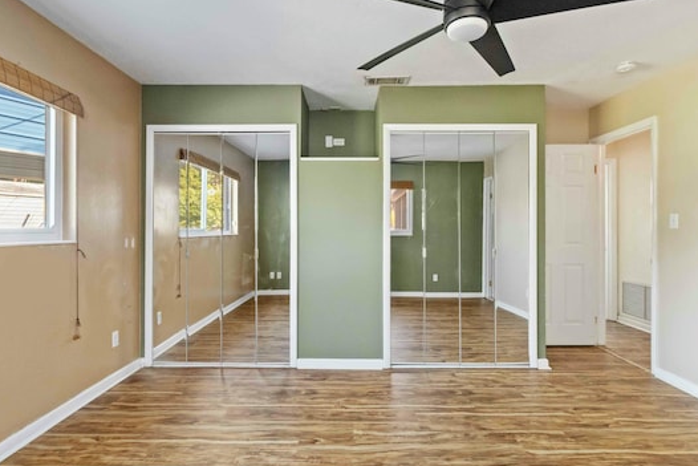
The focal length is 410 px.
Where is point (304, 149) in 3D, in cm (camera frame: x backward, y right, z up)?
(-396, -43, 79)

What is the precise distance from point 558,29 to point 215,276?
333cm

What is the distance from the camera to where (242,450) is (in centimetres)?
228

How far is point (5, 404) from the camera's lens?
218cm

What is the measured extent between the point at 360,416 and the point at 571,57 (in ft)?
9.98

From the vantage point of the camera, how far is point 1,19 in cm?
222

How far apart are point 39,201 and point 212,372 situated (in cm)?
192

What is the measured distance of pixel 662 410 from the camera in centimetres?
291

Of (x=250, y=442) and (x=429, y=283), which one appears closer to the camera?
(x=250, y=442)

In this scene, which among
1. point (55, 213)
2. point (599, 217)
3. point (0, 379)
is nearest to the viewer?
point (0, 379)

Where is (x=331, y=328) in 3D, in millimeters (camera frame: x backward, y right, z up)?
(-3746, -169, -878)

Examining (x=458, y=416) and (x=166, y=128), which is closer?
(x=458, y=416)

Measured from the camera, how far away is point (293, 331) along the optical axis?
12.3 ft

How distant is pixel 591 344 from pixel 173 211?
4.52m

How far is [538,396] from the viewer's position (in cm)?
314

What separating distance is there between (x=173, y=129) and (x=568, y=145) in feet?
13.1

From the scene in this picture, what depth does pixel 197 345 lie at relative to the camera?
3863 millimetres

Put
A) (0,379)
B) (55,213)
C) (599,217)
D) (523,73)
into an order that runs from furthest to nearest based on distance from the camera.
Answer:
1. (599,217)
2. (523,73)
3. (55,213)
4. (0,379)

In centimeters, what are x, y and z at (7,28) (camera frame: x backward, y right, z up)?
(-226, -189, 113)

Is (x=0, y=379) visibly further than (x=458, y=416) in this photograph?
No

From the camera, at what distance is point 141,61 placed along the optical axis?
10.5ft

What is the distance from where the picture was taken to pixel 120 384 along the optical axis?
10.7ft

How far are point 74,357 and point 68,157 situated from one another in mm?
1385
